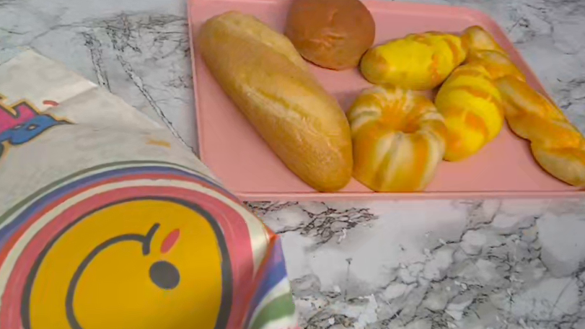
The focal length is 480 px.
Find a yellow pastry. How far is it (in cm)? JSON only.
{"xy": [397, 123], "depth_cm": 41.5}
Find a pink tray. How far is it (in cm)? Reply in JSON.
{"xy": [498, 170], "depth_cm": 44.7}
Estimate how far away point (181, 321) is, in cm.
11.1
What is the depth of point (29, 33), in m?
0.46
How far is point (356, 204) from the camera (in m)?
0.40
